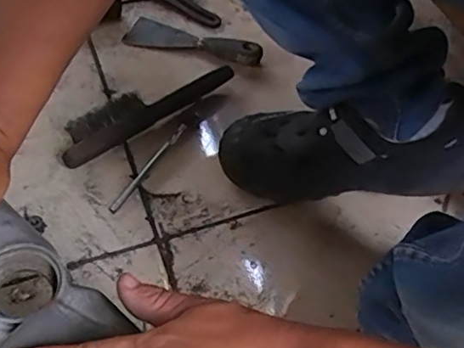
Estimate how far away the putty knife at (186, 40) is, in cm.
74.0
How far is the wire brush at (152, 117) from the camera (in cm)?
66.6
